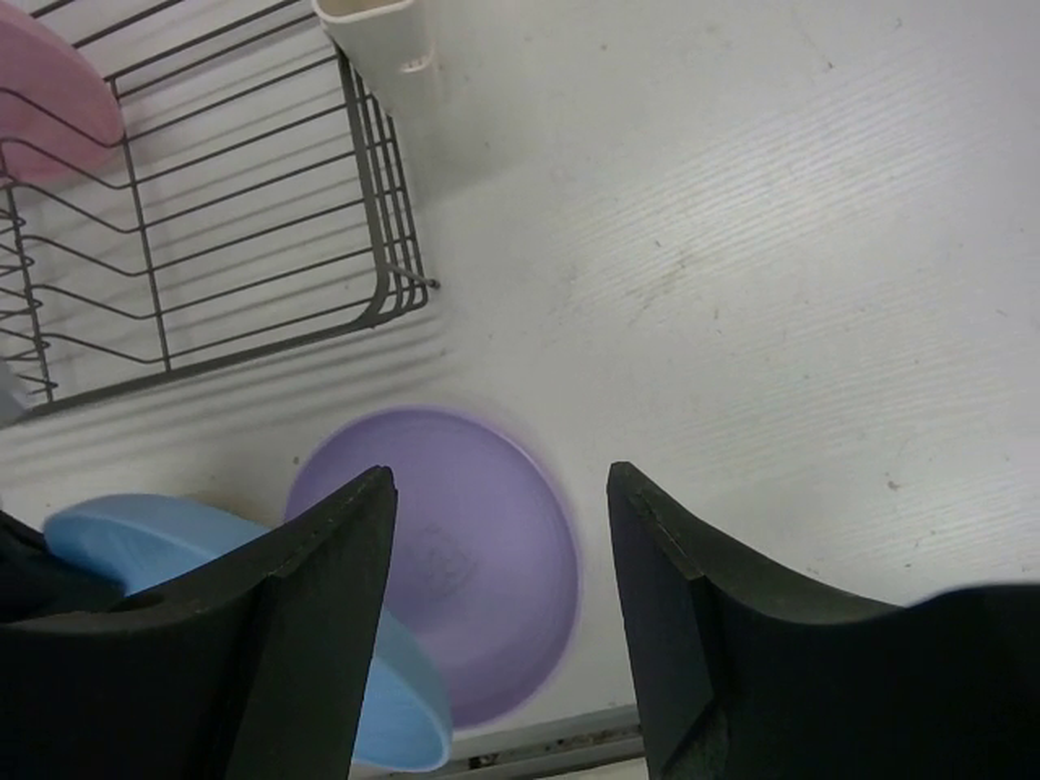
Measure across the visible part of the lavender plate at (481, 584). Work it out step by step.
Physical size ≈ 18.9 cm
Edge pixels: (355, 421), (555, 667)
Size in the image = √((555 − 355)² + (667 − 421)²) = 317 px
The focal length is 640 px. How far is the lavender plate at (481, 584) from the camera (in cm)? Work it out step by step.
Depth = focal length × physical size ÷ size in the image = 640 × 18.9 ÷ 317 = 38.2 cm
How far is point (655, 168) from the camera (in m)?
0.361
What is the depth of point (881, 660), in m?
0.041
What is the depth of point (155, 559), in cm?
27.6
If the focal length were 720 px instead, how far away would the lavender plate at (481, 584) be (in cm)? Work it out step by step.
Depth = focal length × physical size ÷ size in the image = 720 × 18.9 ÷ 317 = 42.9 cm
